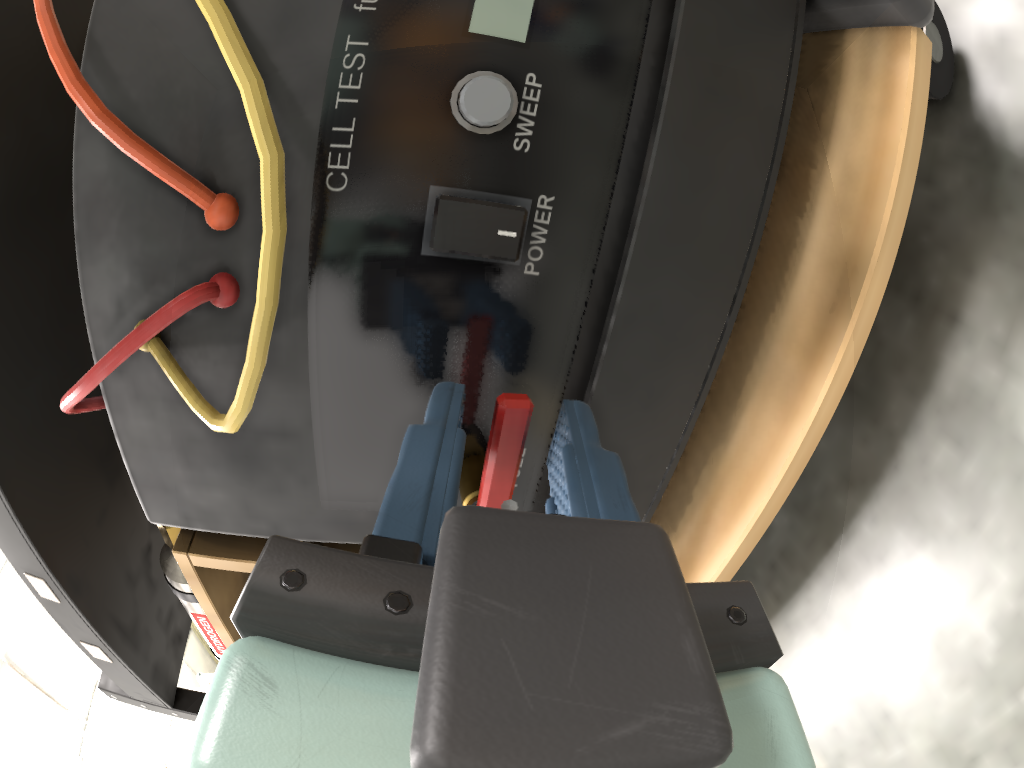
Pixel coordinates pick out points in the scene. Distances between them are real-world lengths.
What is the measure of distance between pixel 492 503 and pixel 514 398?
0.147ft

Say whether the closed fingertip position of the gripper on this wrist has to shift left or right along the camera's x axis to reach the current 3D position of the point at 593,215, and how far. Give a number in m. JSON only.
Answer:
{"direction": "right", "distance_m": 0.033}

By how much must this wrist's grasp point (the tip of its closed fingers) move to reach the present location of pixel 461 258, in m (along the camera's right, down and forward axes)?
(-0.017, -0.061, -0.003)

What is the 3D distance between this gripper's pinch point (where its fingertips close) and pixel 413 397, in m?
0.046

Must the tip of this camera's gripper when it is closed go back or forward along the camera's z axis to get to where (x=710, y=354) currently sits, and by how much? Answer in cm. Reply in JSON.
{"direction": "forward", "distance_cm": 2.6}

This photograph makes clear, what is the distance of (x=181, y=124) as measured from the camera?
10.4 centimetres

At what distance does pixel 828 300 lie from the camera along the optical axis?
0.511 ft

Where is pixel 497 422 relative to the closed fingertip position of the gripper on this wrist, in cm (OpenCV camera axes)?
(-0.3, -0.2, -1.4)

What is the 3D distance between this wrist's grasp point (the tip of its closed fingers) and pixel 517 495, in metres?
0.075

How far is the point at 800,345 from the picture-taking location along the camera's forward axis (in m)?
0.173

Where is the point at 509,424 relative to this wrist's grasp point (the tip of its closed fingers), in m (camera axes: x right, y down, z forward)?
(0.001, -0.001, -0.014)

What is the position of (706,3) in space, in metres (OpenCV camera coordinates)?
(0.072, -0.141, 0.106)

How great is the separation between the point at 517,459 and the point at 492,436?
0.013 m

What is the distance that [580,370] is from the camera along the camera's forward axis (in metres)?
0.190

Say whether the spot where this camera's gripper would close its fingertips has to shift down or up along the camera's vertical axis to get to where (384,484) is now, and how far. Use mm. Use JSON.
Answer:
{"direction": "down", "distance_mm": 33}

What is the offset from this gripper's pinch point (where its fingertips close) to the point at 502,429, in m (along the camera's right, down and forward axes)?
(-0.002, 0.001, -0.014)

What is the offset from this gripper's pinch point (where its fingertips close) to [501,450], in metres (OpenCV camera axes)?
(-0.002, 0.008, -0.009)

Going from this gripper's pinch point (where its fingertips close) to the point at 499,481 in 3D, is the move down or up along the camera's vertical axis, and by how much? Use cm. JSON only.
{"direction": "down", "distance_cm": 2.1}

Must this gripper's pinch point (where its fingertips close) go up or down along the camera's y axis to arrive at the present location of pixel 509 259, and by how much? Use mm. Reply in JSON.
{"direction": "up", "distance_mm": 58}
